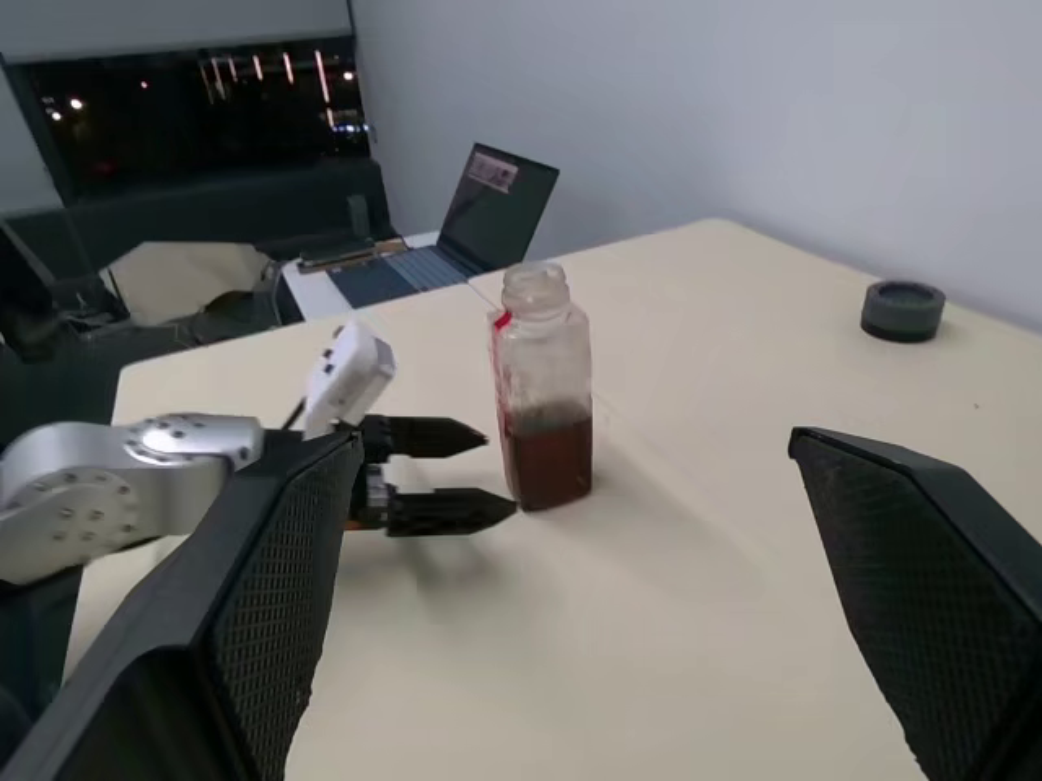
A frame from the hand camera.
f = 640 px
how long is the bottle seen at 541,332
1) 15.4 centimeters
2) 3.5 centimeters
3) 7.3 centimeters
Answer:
1
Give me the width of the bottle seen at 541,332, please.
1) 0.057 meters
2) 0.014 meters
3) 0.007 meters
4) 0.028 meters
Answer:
1
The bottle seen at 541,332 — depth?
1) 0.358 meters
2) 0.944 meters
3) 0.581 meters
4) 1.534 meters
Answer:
1
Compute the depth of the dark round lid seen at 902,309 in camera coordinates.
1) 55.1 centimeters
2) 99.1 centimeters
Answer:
1
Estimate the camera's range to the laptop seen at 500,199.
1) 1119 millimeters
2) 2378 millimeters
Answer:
1
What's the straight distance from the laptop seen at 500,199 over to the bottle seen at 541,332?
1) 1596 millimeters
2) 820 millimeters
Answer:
2
